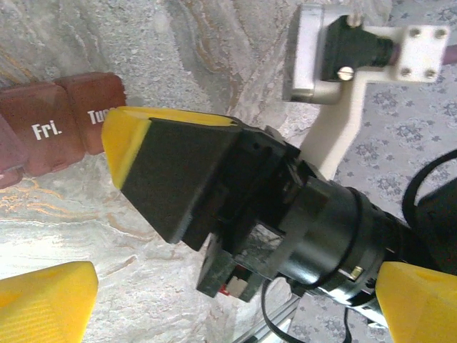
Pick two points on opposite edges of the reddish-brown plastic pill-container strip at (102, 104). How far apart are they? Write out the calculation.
Actual span ~ 2.8 cm
Endpoints: (75, 117), (124, 95)
Apparent span = sqrt((124 - 75)**2 + (117 - 95)**2) = 54 px
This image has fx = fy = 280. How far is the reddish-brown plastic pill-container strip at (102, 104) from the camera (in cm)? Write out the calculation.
Depth = focal length * actual span / apparent span = 280 * 2.8 / 54 = 14.5 cm
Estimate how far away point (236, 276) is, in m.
0.113
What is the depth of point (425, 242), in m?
0.124
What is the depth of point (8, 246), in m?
0.151
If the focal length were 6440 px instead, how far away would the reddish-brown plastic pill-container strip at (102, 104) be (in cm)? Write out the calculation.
Depth = focal length * actual span / apparent span = 6440 * 2.8 / 54 = 333.9 cm
